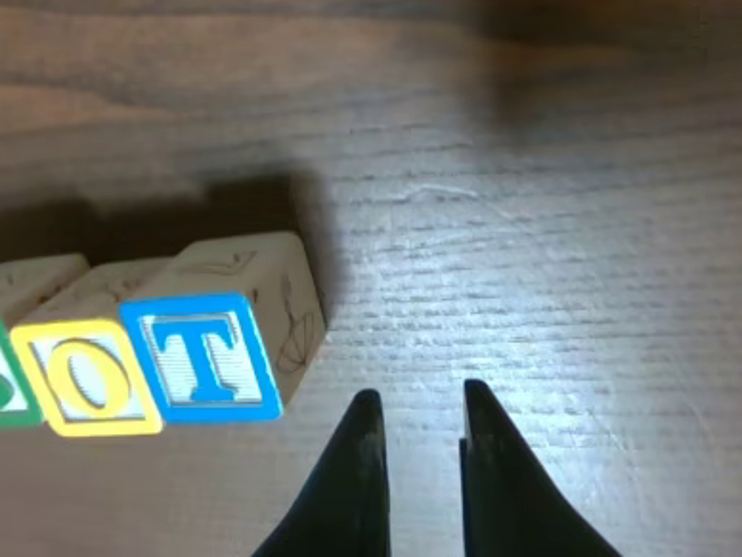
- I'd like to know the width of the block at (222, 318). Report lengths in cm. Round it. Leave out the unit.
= 4
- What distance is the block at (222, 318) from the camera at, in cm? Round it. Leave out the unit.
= 12
